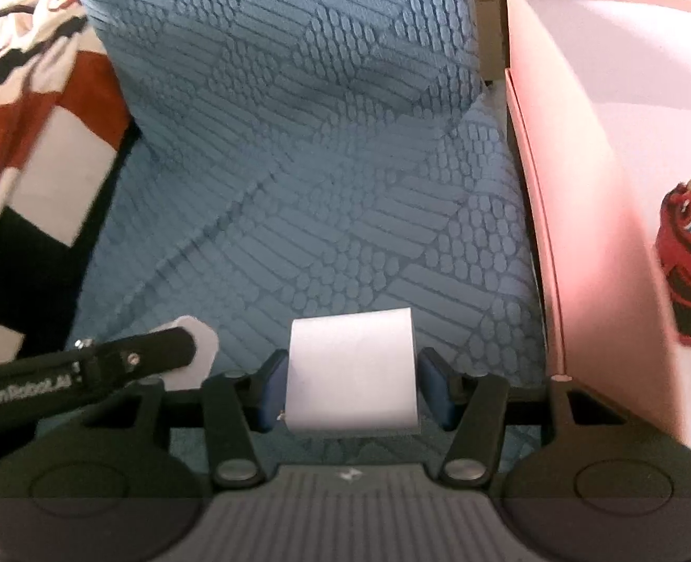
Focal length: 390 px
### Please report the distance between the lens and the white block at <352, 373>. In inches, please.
4.8

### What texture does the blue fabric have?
It has a raised pattern of small rounded cells and patches of parallel lines.

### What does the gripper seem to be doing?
It seems to be holding a white object between its jaws, either picking it up or putting it down.

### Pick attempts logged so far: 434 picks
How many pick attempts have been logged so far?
434 picks

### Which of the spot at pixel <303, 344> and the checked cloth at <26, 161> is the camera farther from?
checked cloth at <26, 161>

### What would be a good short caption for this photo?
Gripper with white object over blue fabric

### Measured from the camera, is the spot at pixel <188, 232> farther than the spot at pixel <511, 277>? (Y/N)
Y

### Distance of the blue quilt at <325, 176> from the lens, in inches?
12.2

